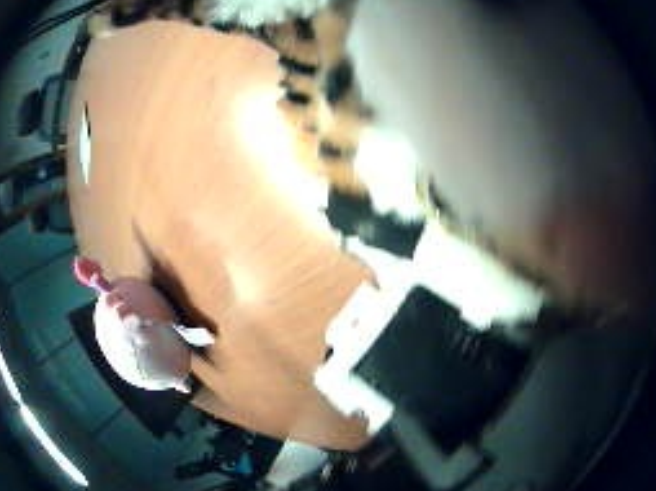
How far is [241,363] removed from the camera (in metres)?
0.156

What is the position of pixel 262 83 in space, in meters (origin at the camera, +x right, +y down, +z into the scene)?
(-0.027, -0.068, 0.063)

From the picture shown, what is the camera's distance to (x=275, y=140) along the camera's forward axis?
0.072 metres

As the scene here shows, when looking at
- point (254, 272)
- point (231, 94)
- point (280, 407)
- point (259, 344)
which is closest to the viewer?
point (231, 94)

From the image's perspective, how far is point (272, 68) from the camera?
60 mm

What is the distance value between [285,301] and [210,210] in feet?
0.216

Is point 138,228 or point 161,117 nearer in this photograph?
point 161,117

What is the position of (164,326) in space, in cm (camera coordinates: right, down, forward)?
(-13.5, 7.0, 12.1)

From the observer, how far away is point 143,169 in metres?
0.106

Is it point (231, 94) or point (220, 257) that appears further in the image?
point (220, 257)

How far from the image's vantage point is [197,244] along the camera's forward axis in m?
0.111

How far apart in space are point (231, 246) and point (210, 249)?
0.020 metres

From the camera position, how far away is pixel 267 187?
8.1cm

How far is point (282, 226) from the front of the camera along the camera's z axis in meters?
0.086

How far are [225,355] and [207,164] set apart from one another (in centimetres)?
17.4

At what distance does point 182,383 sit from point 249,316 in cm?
14.4

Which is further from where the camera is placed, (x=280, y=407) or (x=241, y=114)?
(x=280, y=407)

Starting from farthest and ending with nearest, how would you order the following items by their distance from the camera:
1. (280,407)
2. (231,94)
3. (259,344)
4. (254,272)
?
(280,407) → (259,344) → (254,272) → (231,94)

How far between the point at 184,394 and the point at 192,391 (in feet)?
0.064

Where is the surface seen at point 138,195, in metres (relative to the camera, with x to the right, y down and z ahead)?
(-0.165, -0.043, 0.119)

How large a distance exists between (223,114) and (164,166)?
6.5 centimetres

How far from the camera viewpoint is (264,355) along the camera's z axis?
5.30 inches

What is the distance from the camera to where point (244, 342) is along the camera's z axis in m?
0.137
